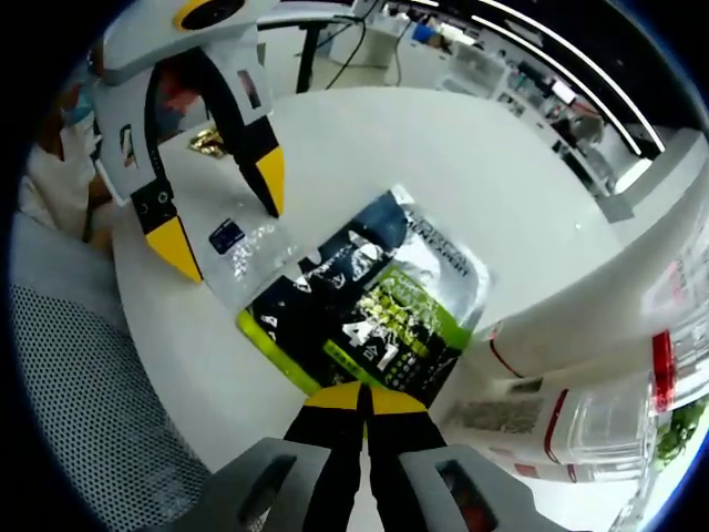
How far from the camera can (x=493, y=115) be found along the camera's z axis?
18.86 inches

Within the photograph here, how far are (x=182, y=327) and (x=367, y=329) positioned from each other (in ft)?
0.373

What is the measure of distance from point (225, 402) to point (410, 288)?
0.438 feet

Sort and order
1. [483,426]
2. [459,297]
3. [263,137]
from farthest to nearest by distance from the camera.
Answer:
[459,297] → [263,137] → [483,426]

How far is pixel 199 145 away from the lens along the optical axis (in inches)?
6.49

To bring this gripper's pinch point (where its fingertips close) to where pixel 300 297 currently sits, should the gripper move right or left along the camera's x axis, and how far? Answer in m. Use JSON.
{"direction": "left", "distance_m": 0.050}

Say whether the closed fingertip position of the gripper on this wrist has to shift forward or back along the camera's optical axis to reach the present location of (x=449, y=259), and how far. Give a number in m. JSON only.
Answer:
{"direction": "forward", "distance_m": 0.044}

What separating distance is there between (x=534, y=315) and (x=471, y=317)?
0.063 m

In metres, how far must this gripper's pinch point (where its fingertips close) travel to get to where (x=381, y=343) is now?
0.018

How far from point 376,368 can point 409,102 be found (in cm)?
40.7

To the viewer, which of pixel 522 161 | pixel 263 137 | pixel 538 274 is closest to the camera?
pixel 263 137

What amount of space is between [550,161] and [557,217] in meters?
0.381

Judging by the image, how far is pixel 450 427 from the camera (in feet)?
0.360

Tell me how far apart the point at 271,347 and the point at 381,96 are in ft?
1.266

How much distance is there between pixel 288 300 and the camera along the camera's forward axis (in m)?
0.128

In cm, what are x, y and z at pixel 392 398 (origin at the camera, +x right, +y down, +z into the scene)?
(1.0, 4.9, 8.6)

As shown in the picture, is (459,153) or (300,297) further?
(459,153)

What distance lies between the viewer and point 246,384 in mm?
105

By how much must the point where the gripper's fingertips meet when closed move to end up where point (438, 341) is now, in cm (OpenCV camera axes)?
(3.3, -1.4, 1.3)

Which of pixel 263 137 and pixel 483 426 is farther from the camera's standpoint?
pixel 263 137

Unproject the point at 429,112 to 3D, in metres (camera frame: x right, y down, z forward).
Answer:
(0.104, -0.280, 0.318)

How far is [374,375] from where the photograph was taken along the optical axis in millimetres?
124

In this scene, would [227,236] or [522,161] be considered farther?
[522,161]

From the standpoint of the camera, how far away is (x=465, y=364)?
139 mm

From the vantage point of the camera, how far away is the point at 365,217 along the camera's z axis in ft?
0.545

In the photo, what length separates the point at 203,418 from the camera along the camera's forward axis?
8.8 cm

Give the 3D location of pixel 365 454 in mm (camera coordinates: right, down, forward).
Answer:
(-2, 103, 108)
